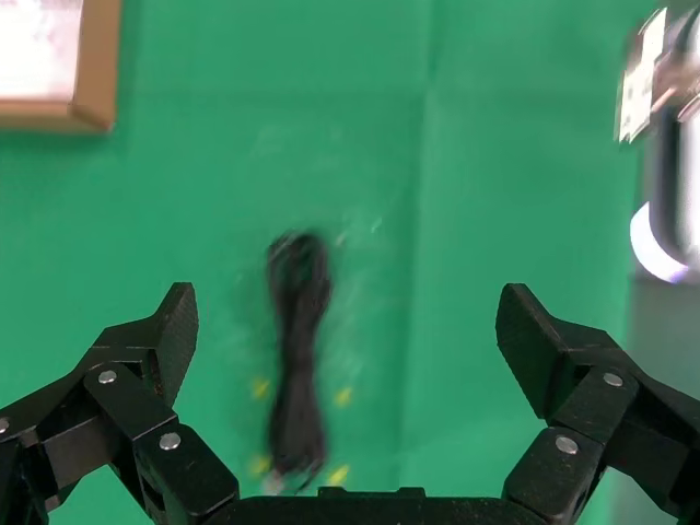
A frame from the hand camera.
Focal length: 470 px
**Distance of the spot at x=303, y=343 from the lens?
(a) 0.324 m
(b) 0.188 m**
a

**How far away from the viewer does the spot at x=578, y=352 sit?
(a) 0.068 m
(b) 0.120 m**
b

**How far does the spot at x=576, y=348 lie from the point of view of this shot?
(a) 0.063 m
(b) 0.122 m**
b

